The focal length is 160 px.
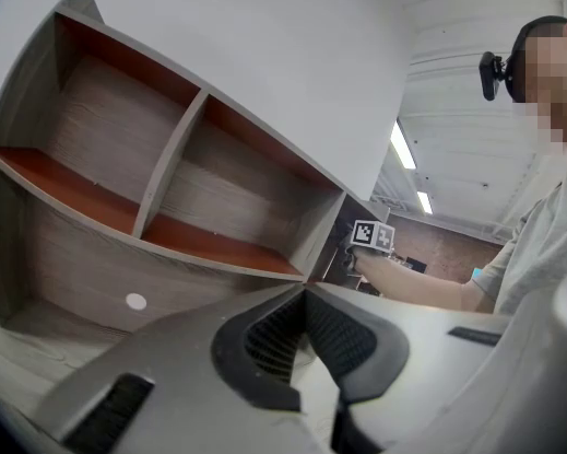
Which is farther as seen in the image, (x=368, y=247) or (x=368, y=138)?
(x=368, y=138)

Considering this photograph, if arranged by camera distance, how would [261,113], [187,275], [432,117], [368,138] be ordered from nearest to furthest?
[261,113] < [187,275] < [368,138] < [432,117]

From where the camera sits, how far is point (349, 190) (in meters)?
0.35

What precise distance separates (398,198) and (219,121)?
5.59 m

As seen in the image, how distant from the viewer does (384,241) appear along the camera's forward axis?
351mm

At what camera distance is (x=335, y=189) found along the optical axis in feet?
1.15

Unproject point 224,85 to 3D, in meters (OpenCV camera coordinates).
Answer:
(-0.128, -0.287, 0.259)

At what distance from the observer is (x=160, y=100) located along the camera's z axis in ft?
0.70

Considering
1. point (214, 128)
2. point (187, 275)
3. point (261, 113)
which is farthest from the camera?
point (187, 275)

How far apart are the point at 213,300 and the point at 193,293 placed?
0.191 feet

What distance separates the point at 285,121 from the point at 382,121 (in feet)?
1.66

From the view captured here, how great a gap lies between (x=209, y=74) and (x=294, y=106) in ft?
0.71

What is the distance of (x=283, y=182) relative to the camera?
40.5 centimetres

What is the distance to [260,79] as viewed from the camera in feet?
0.94

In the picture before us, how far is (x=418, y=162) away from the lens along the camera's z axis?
2292 millimetres

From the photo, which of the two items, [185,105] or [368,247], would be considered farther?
[368,247]

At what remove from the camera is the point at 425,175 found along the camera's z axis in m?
2.54

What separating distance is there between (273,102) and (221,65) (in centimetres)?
14.5

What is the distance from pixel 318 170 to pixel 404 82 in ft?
3.17

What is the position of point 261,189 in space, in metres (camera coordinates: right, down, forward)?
(-0.053, -0.088, 0.383)

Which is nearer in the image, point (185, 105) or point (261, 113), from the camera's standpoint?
point (185, 105)

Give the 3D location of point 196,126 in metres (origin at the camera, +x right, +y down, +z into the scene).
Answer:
(-0.156, -0.171, 0.238)

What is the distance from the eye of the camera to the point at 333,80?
37.3cm
